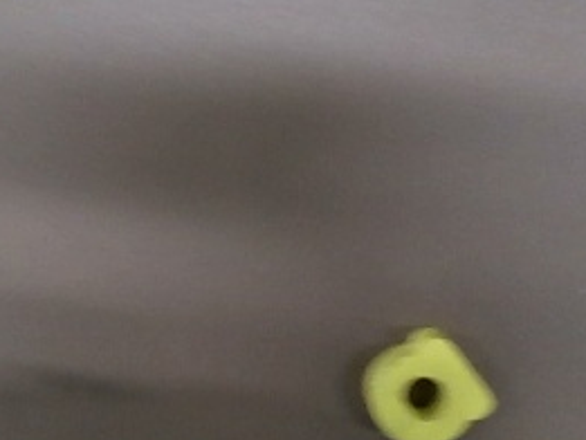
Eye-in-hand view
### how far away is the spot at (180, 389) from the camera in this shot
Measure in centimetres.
21.5 centimetres.

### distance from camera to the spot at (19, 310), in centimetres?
20.7 centimetres.

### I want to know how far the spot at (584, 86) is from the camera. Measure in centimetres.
20.2 centimetres.

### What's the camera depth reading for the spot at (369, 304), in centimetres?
21.3 centimetres.

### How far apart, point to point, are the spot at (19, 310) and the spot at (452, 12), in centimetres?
12.3 centimetres.

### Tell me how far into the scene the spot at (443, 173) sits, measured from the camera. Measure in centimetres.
20.5 centimetres.

